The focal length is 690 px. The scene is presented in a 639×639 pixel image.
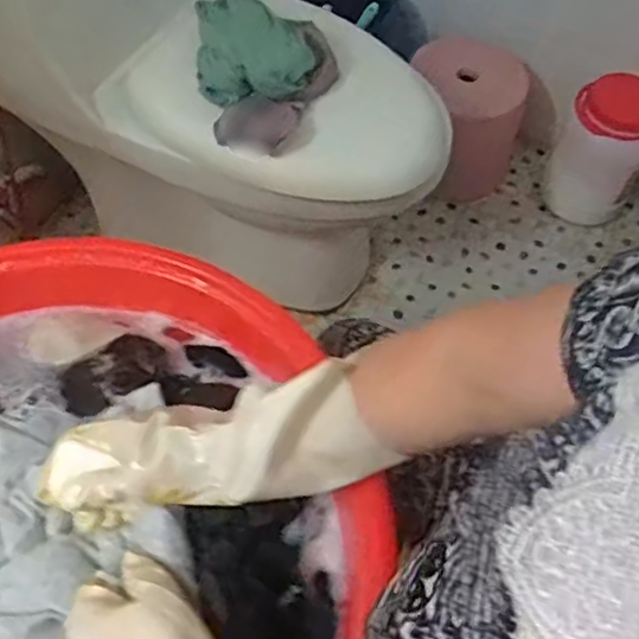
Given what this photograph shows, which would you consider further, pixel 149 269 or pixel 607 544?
pixel 149 269

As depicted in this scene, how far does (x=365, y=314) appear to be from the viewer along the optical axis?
1.341 metres

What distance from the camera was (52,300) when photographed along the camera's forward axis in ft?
2.184

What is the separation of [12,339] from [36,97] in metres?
0.513

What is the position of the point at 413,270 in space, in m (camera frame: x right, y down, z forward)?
(0.189, -0.100, 1.395)

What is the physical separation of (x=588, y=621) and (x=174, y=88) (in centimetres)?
94.3

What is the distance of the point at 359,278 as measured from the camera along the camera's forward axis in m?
1.381

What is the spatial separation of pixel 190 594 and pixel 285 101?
0.619 metres

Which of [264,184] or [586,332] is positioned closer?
[586,332]

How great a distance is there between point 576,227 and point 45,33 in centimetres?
109.5

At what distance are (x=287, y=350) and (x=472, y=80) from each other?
100.9 cm

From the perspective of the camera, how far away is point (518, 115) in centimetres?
147.5

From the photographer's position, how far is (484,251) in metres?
1.448

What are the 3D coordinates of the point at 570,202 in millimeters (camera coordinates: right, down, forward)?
(535, -251, 1461)

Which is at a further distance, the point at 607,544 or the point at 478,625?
the point at 478,625

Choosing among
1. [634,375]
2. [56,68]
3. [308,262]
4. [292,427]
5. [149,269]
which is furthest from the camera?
[308,262]

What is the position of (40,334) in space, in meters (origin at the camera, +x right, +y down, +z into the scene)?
(-0.261, 0.013, 0.657)

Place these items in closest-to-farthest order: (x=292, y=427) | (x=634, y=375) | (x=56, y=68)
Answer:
(x=634, y=375) < (x=292, y=427) < (x=56, y=68)

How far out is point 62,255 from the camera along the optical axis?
2.041 feet

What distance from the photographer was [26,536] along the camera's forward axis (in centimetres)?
55.5

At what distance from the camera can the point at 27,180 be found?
123.5cm

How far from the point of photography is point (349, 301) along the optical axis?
4.359 ft

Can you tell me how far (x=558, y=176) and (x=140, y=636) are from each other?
1.262 meters
